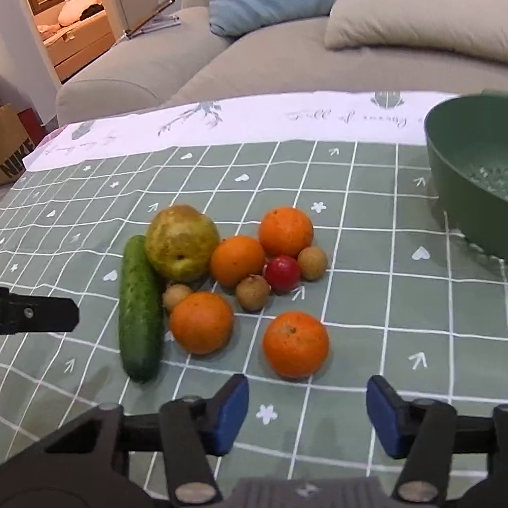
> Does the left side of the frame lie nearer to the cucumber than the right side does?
yes
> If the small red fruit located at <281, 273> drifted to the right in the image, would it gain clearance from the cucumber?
yes
